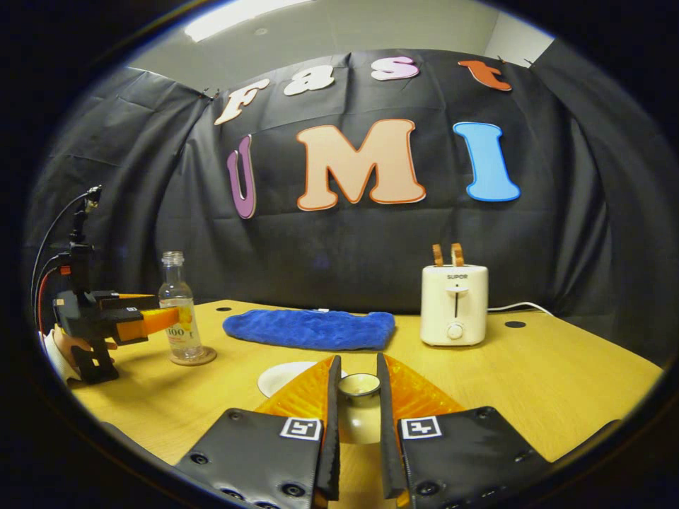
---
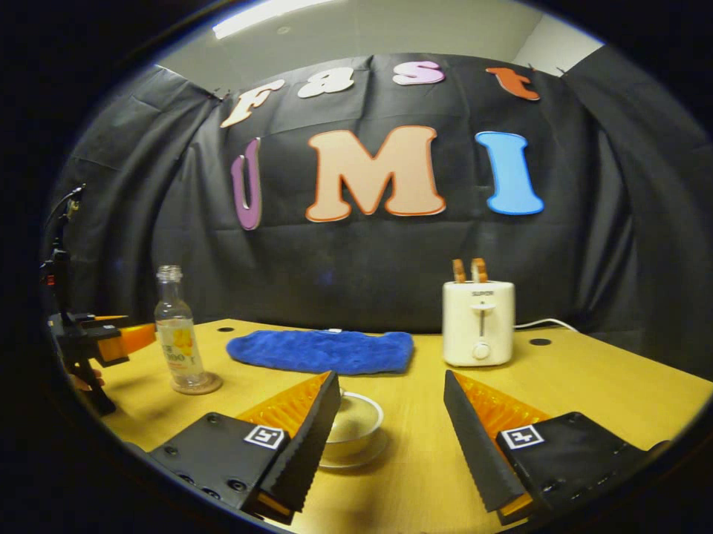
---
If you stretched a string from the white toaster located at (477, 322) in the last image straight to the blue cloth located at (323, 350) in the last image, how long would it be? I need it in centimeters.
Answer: I get 31.7 centimeters.
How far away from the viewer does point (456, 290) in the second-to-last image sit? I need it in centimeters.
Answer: The camera is 36.7 centimeters from point (456, 290) in the second-to-last image.
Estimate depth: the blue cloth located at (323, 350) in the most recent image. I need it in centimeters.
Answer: Its depth is about 47.2 centimeters.
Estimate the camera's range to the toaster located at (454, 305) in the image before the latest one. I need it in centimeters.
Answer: That's 37.4 centimeters.
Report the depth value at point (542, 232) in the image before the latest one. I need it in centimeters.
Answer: Estimated at 47.1 centimeters.
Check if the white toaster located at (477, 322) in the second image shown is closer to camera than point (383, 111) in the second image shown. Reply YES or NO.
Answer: YES
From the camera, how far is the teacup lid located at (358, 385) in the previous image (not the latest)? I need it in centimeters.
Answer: Approximately 10.8 centimeters.
